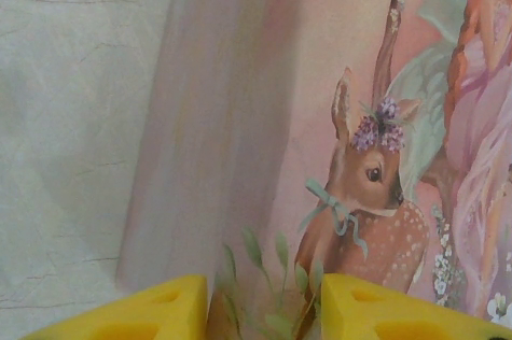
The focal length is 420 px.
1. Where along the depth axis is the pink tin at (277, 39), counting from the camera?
8.8 cm
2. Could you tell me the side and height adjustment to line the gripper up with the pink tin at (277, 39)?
Right: 0.3 cm / up: 5.2 cm
